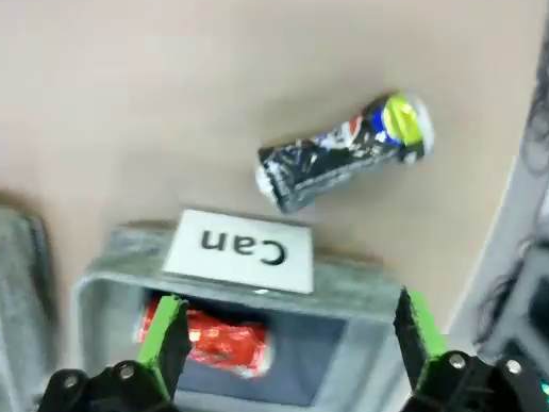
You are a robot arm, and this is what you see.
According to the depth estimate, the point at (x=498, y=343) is 1326mm from the camera.
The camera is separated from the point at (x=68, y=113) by 304mm.
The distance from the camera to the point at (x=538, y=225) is 1262mm.
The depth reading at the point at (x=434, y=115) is 313mm.
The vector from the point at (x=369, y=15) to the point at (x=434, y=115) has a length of 102mm.
